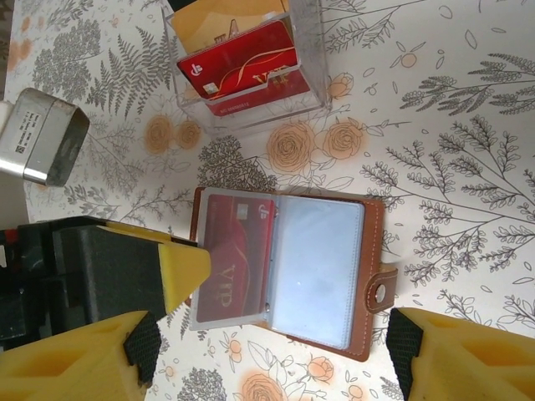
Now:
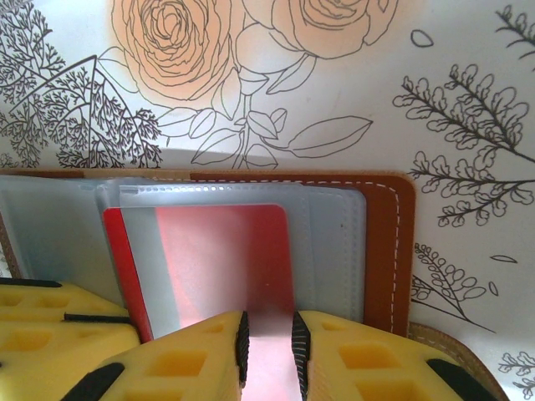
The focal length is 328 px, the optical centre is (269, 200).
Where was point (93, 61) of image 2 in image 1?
[255, 158]
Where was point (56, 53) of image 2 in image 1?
[240, 154]
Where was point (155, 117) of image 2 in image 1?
[276, 177]
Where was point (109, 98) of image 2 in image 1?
[258, 171]
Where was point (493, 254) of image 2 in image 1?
[395, 223]
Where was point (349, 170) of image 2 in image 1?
[346, 195]
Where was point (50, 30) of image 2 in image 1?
[240, 147]
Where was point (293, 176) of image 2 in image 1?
[326, 198]
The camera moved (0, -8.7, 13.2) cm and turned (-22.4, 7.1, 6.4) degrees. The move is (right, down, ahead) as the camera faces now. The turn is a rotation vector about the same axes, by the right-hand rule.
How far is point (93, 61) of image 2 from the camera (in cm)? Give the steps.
In image 1: (255, 158)
Lens distortion: small
Corrected for the turn = (255, 158) rotated by (22.4, -7.1, -6.4) degrees = (195, 16)
Disparity in x = 195 - 93 = 102 px
Pixels from centre = 195 - 269 = -74 px
Depth = (focal length · move right - pixels from centre · move ahead) / disparity = (328 · 0 - (-74) · 13.2) / 102 = (0 - (-976.8)) / 102 = 976.8 / 102 = 9.6 cm
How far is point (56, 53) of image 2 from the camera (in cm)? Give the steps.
In image 1: (240, 154)
Lens distortion: small
Corrected for the turn = (240, 154) rotated by (22.4, -7.1, -6.4) degrees = (177, 12)
Disparity in x = 177 - 56 = 121 px
Pixels from centre = 177 - 269 = -92 px
Depth = (focal length · move right - pixels from centre · move ahead) / disparity = (328 · 0 - (-92) · 13.2) / 121 = (0 - (-1214.4)) / 121 = 1214.4 / 121 = 10.0 cm
